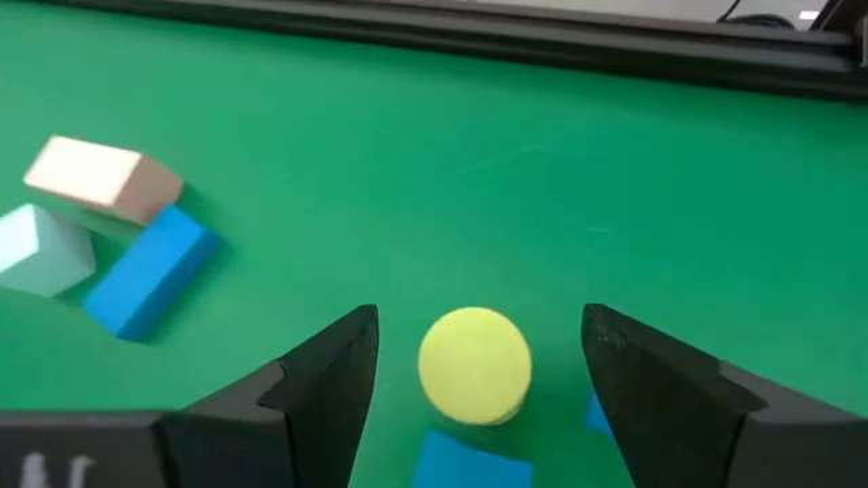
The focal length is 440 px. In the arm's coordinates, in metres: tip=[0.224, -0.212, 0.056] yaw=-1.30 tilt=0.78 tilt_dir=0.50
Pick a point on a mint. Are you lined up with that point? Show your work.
Mint: at (40, 251)
Spot straight below the gripper: (500, 359)
Error right in the image ~ -0.204 m
Error up in the image ~ 0.048 m
Image right, in the arm's axes = (cos(yaw), sin(yaw)) = (cos(-1.30), sin(-1.30)) = (0.267, -0.964)
Image up, in the arm's axes = (-sin(yaw), cos(yaw)) = (0.964, 0.267)
Move = error right * image right + error up * image up = -0.204 * (0.267, -0.964) + 0.048 * (0.964, 0.267) = (-0.008, 0.209) m
Target = tip + move = (0.224, -0.212) + (-0.008, 0.209) = (0.216, -0.003) m
Length of the move = sqrt((-0.008)**2 + 0.209**2) = 0.209 m
Lined up (within 0.02 m)? 0.209 >= 0.02, so no
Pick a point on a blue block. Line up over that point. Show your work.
Blue block: at (149, 271)
Spot straight below the gripper: (500, 359)
Error right in the image ~ -0.155 m
Error up in the image ~ 0.041 m
Image right, in the arm's axes = (cos(yaw), sin(yaw)) = (cos(-1.30), sin(-1.30)) = (0.267, -0.964)
Image up, in the arm's axes = (-sin(yaw), cos(yaw)) = (0.964, 0.267)
Move = error right * image right + error up * image up = -0.155 * (0.267, -0.964) + 0.041 * (0.964, 0.267) = (-0.002, 0.160) m
Target = tip + move = (0.224, -0.212) + (-0.002, 0.160) = (0.222, -0.052) m
Length of the move = sqrt((-0.002)**2 + 0.160**2) = 0.160 m
Lined up before the move (within 0.02 m)? 0.160 >= 0.02, so no
